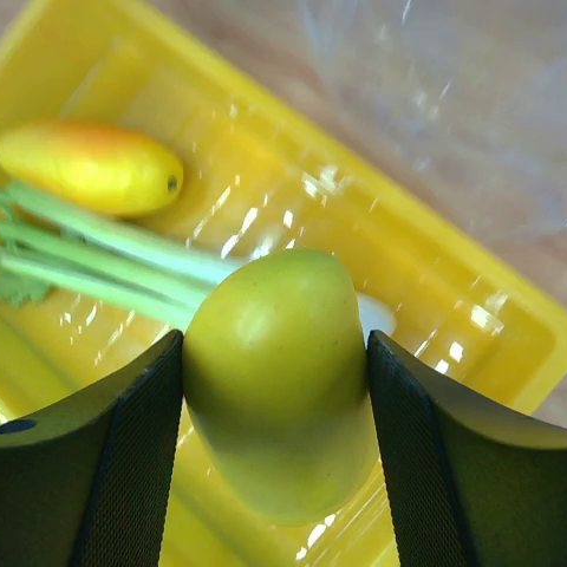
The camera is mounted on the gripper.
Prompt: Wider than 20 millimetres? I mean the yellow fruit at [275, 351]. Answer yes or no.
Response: Yes

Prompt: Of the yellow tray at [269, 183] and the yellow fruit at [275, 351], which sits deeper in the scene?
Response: The yellow tray

